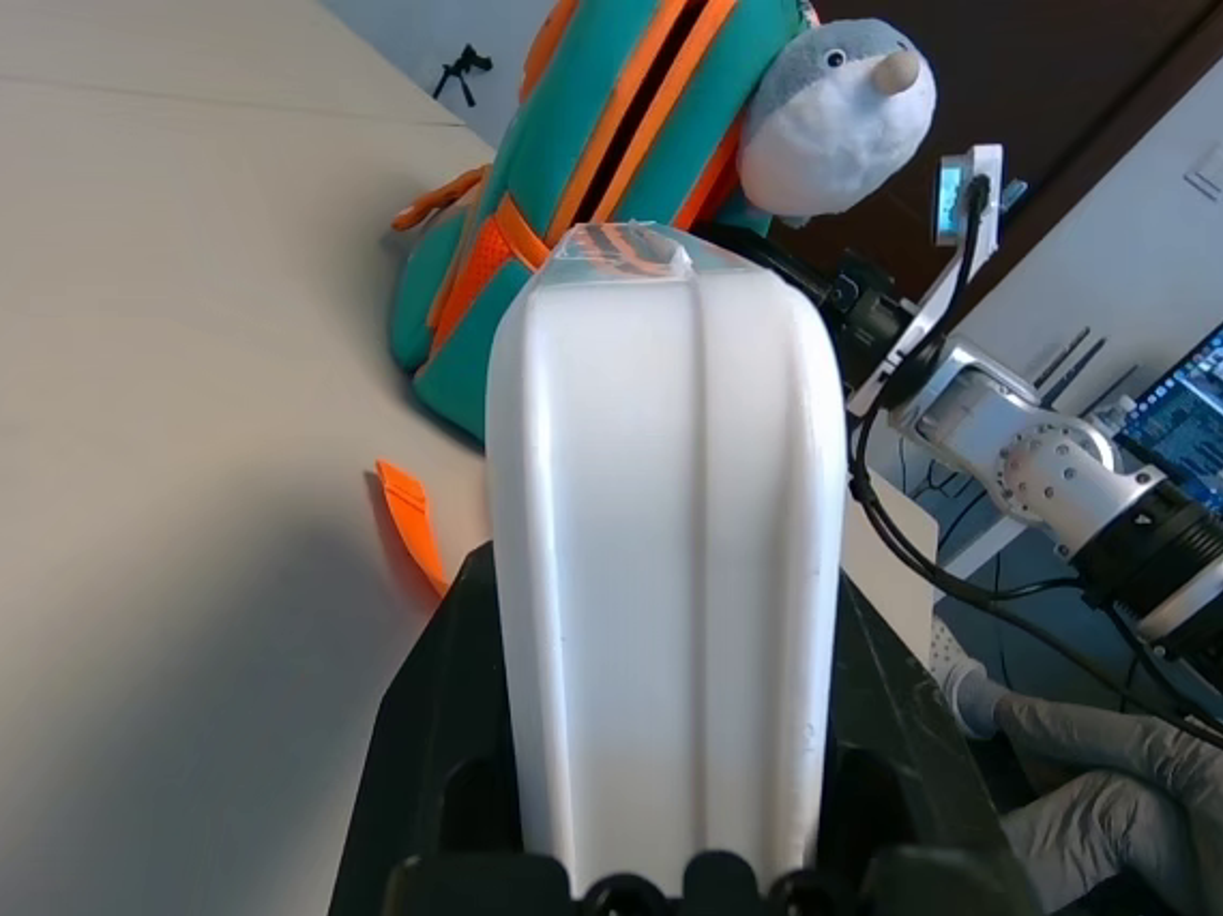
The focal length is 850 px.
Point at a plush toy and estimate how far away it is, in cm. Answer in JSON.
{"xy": [840, 112], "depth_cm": 32.6}
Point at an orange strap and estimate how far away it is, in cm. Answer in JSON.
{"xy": [404, 494], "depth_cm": 34.7}
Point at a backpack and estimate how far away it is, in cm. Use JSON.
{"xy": [625, 134], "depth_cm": 35.0}
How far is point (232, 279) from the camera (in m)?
0.395
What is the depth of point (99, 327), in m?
0.321
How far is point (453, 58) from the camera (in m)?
2.432
